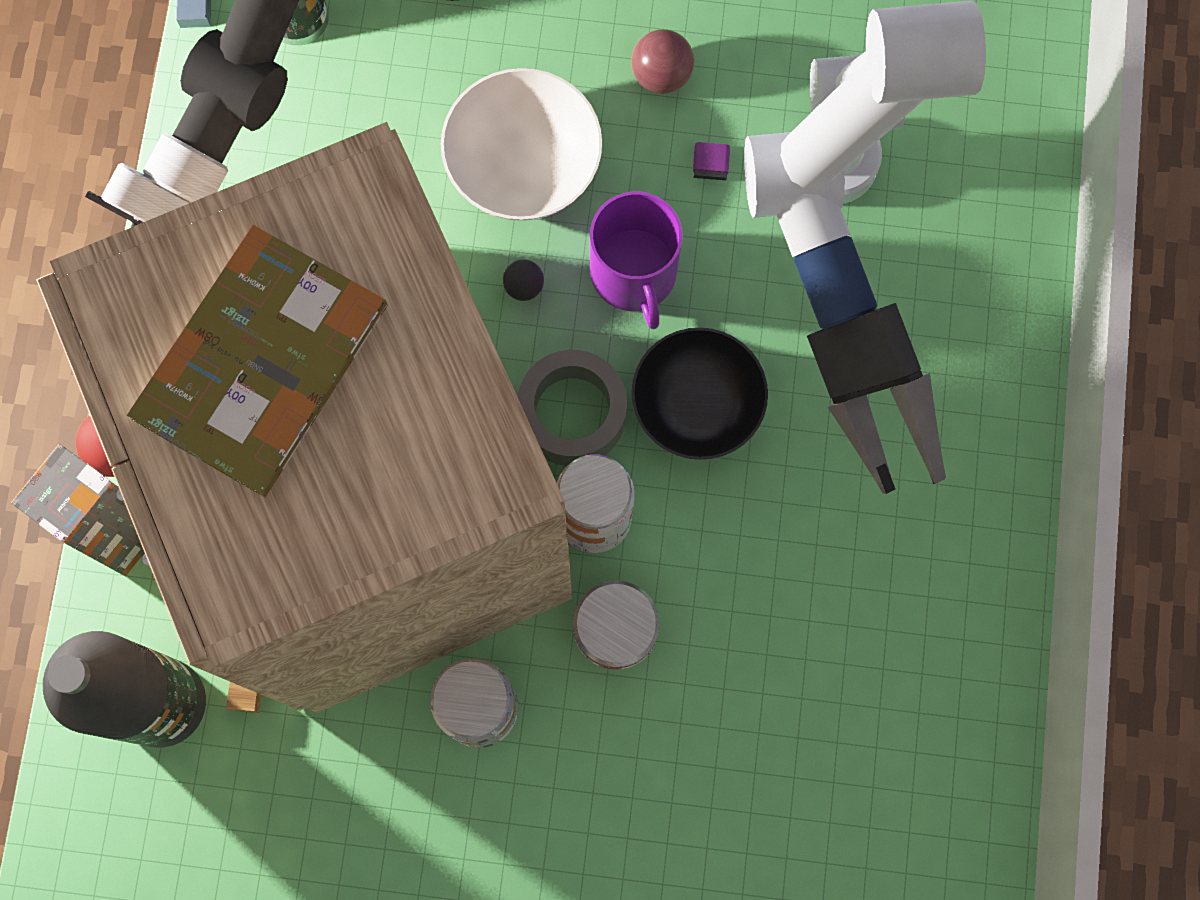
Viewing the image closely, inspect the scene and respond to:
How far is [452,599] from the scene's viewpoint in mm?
1384

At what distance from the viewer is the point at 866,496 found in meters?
1.72

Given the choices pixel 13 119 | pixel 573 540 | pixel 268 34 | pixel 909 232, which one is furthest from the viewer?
pixel 13 119

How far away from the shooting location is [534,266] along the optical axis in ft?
5.70

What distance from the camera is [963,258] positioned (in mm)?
1778

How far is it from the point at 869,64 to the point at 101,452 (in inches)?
32.66

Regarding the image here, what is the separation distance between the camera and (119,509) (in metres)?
1.57

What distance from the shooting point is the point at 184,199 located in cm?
149.1

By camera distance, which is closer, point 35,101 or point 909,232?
point 909,232

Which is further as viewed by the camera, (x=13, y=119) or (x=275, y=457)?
(x=13, y=119)

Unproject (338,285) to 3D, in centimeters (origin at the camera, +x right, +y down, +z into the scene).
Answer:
(-19.4, -12.2, 125.8)

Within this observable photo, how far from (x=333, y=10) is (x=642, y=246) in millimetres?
430

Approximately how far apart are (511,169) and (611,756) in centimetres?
62.1

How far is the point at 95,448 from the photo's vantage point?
1666mm

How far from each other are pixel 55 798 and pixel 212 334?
63.5 centimetres

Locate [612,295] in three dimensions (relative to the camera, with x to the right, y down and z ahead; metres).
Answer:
(0.013, -0.158, 1.731)

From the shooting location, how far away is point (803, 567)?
5.595ft
